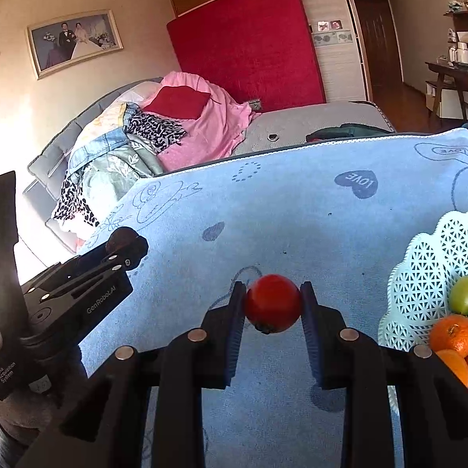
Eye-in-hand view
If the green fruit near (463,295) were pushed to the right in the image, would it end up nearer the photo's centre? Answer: No
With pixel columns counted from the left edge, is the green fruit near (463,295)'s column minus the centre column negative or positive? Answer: Positive
